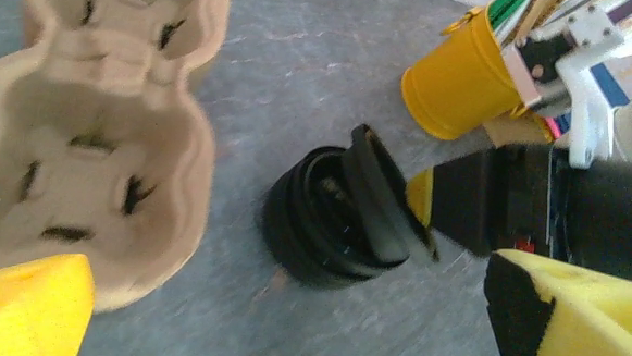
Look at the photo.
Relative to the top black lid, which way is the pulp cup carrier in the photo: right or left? left
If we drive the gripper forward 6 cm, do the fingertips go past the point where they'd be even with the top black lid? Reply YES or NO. NO
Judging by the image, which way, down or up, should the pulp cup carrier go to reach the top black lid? down
